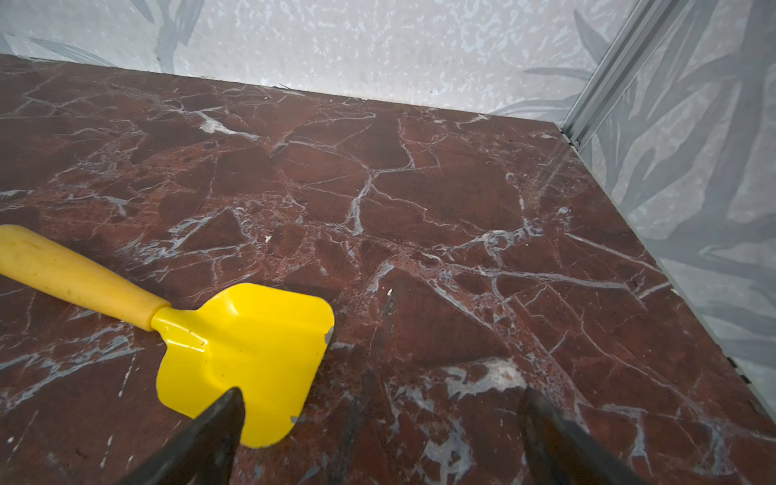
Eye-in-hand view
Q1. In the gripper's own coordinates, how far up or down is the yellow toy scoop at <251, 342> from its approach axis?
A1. Go 2.9 cm down.

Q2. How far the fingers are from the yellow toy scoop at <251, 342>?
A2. Distance is 9.4 cm.

